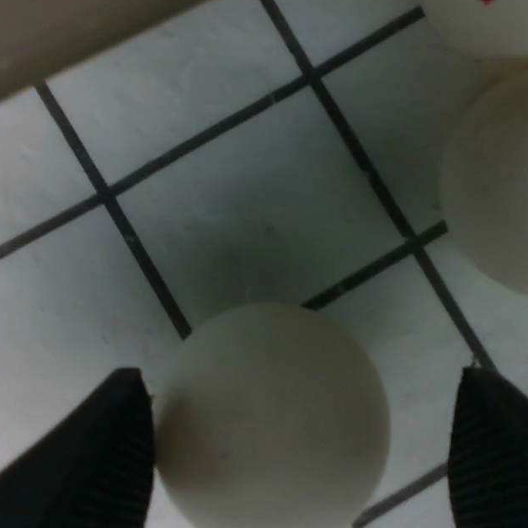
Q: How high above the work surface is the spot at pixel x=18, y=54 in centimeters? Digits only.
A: 8.7
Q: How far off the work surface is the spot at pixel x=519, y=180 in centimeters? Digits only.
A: 3.4
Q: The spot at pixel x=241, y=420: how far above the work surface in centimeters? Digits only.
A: 3.6
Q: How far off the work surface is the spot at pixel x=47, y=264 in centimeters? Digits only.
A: 0.0
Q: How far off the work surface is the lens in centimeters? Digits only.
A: 14.8
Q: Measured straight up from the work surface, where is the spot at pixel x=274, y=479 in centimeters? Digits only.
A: 3.5
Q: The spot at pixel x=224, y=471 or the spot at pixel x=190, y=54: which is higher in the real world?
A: spot at pixel x=224, y=471
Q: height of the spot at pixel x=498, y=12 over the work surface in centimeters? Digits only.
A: 2.9
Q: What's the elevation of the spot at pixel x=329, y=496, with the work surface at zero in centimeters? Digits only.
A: 3.2
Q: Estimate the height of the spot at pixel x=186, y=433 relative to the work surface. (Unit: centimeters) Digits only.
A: 3.4
